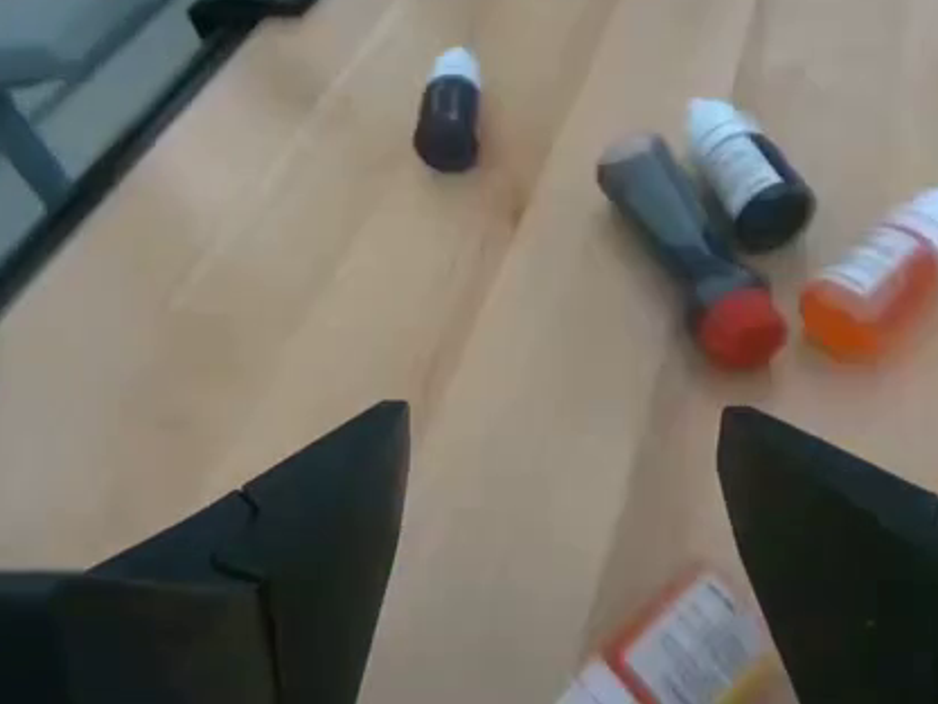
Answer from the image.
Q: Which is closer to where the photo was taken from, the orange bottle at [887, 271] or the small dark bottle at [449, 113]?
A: the orange bottle
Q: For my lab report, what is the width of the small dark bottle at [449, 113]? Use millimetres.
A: about 17 millimetres
